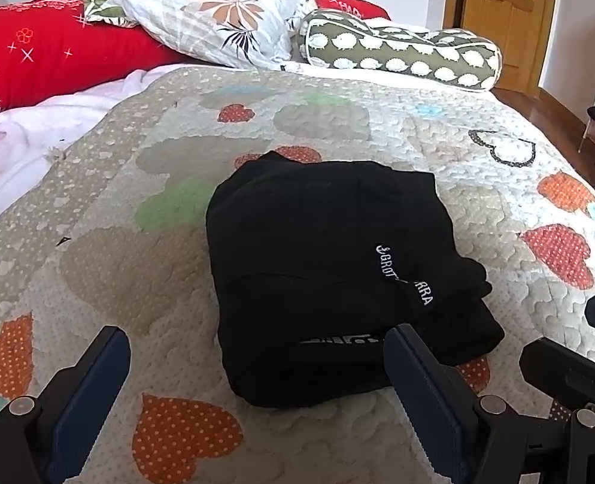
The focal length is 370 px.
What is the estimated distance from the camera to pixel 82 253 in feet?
0.97

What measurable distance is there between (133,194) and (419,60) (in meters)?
0.64

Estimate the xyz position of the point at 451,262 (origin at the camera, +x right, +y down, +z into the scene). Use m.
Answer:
(0.117, 0.016, 0.264)

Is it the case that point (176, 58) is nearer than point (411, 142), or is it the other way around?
point (411, 142)

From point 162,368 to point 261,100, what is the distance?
45.2cm

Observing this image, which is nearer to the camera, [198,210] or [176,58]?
[198,210]

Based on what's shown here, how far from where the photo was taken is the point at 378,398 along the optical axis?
22.0 centimetres

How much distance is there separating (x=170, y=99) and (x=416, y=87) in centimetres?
47.7

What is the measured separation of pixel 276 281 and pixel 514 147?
47.9 centimetres

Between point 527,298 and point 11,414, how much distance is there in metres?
0.34

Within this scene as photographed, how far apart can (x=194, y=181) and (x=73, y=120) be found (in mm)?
326

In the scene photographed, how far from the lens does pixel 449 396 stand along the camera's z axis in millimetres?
79

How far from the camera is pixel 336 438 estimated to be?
199 mm

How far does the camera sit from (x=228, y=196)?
0.30 m

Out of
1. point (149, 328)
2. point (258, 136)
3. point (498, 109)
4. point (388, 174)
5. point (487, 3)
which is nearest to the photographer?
point (149, 328)

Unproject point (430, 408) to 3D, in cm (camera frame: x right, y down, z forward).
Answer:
(3.4, 4.2, 8.3)

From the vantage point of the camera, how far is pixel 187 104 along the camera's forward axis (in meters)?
0.54

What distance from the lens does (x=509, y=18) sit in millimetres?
2485

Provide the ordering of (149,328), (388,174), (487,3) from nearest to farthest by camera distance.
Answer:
(149,328) < (388,174) < (487,3)

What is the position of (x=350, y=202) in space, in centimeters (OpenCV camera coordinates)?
(4.3, -3.1, 29.3)

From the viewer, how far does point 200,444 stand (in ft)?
0.62

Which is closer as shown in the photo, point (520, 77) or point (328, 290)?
point (328, 290)

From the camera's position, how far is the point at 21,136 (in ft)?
1.66
